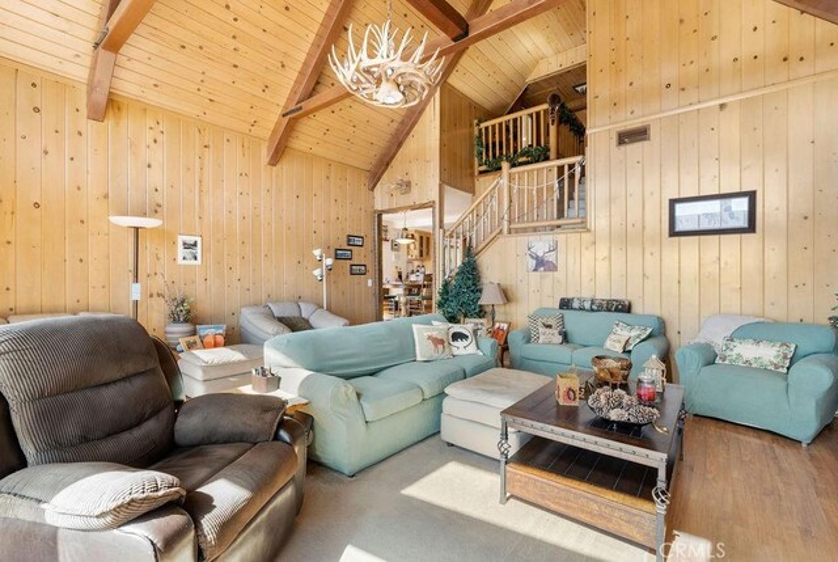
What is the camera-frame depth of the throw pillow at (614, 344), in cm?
421.1
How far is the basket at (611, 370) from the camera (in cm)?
244.1
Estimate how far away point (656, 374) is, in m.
2.488
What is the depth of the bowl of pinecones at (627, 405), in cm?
198.5
